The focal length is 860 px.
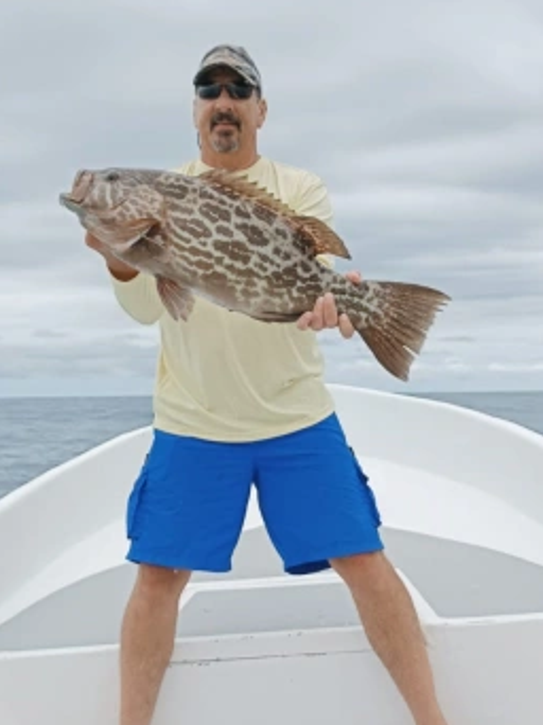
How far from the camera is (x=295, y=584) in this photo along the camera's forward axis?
3.79 meters

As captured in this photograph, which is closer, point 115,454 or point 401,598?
point 401,598

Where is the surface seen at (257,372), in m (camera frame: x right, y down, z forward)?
(-0.05, 0.03, 2.85)

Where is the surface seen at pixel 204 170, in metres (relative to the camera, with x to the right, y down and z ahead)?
(-0.23, -0.67, 2.94)

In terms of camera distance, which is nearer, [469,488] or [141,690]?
[141,690]

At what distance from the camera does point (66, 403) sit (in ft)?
183

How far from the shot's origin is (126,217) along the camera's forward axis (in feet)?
8.41

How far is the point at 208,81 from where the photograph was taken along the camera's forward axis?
9.26 feet

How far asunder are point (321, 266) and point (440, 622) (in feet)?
4.40

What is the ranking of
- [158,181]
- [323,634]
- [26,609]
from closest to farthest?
[158,181] < [323,634] < [26,609]

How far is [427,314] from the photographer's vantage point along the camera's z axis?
2.85 metres

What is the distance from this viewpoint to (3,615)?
3623mm

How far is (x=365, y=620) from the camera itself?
2839mm

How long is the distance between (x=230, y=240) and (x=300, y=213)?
38cm

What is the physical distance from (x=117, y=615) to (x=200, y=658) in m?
0.58

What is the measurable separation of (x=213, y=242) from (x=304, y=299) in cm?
34

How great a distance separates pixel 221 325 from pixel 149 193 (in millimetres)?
507

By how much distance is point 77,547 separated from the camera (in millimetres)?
4635

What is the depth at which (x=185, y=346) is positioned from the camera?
2.88 m

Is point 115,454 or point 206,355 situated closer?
point 206,355

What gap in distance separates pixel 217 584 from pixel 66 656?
3.16 feet

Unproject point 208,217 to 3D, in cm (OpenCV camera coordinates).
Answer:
(-19, -45, 261)

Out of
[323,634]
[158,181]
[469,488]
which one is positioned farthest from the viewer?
[469,488]
